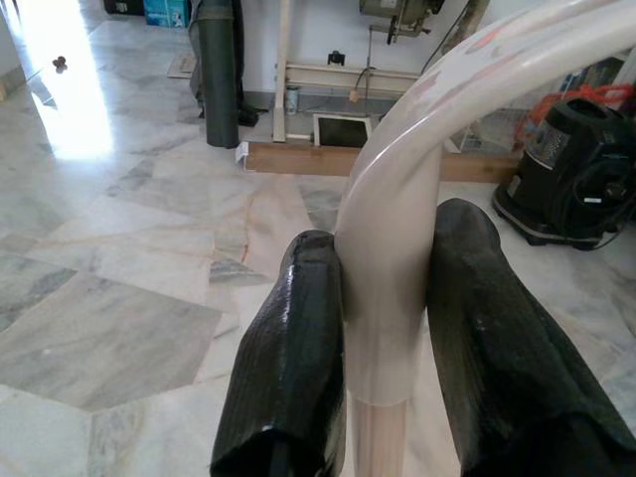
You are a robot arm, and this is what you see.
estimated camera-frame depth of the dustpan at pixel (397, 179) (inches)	2.8
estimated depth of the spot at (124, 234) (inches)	45.8
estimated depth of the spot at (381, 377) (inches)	4.2
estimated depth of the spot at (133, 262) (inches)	42.3
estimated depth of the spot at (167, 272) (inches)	41.7
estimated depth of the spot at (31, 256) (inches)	41.5
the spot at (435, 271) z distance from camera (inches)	3.2
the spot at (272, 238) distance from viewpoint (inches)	47.9
